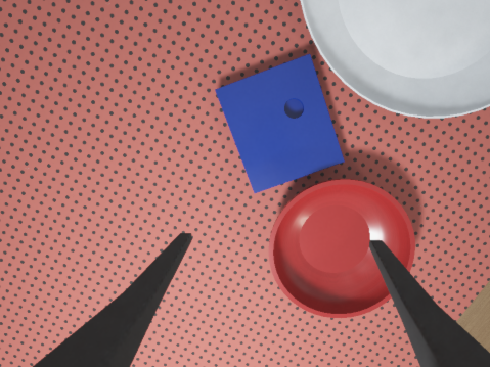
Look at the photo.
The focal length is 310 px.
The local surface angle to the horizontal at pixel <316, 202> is 27°.
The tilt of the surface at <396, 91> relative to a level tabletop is 27°.
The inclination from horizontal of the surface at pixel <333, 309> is 78°.
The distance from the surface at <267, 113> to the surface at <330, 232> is 14.9 centimetres.
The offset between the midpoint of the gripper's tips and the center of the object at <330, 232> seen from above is 10.5 centimetres.
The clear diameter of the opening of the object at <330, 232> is 14.1 centimetres.
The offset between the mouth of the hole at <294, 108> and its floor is 1.0 centimetres.
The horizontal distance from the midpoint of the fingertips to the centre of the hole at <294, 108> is 6.8 centimetres.
